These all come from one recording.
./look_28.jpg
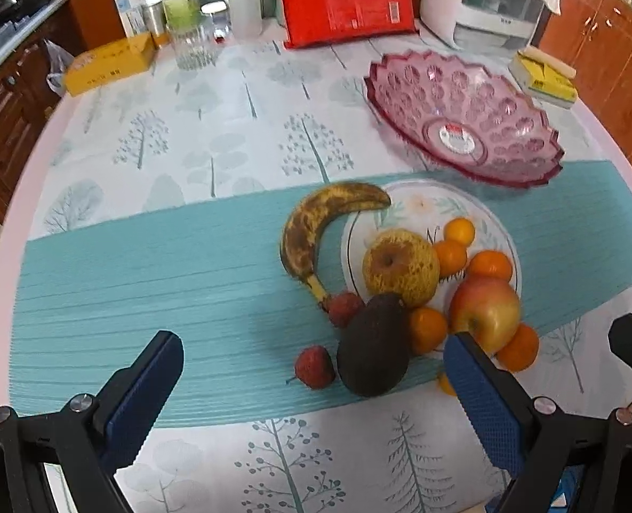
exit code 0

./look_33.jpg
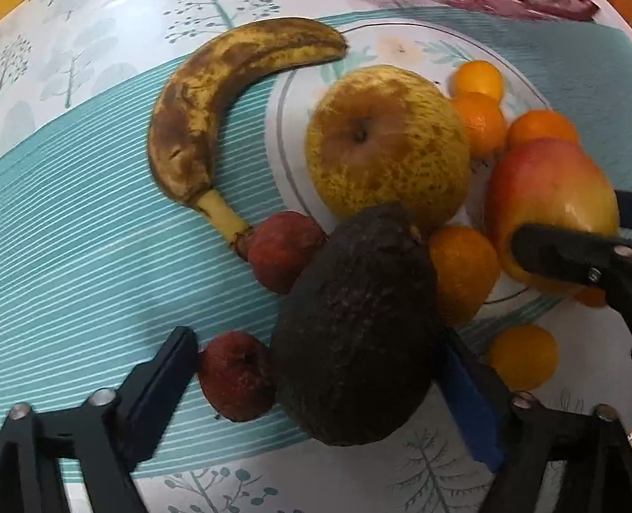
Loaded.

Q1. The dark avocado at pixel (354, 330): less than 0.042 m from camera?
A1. No.

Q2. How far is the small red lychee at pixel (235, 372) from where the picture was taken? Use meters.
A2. 0.106

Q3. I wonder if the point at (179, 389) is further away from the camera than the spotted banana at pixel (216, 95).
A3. No.

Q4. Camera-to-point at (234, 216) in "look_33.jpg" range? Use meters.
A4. 0.139

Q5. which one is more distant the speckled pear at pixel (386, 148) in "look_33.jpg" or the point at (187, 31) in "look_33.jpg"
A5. point at (187, 31) in "look_33.jpg"

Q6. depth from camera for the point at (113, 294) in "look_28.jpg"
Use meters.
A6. 0.288

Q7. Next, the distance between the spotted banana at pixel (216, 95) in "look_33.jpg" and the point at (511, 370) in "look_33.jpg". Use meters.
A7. 0.184

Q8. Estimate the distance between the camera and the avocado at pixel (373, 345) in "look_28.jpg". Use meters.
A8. 0.223

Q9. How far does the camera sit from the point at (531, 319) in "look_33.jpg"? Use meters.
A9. 0.143

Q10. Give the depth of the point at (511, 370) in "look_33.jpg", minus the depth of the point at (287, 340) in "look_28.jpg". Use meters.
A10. -0.162

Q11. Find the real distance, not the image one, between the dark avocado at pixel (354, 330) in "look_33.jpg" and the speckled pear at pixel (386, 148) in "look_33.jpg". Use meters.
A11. 0.059

